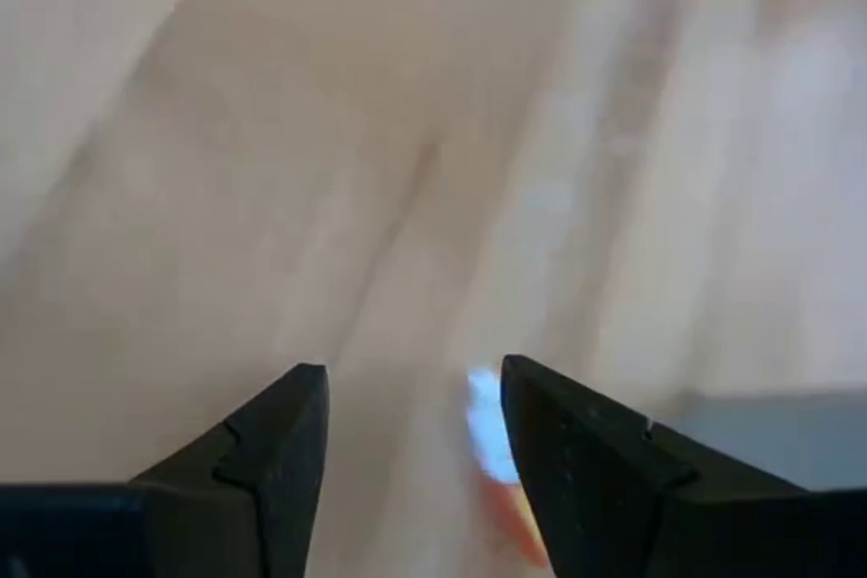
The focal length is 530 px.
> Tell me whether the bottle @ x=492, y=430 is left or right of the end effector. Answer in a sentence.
It's right for the bottle @ x=492, y=430.
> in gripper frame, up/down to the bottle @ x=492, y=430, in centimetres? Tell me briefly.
Approximately 3.0 centimetres down.
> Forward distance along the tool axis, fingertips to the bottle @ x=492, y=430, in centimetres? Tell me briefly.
Roughly 2.2 centimetres.
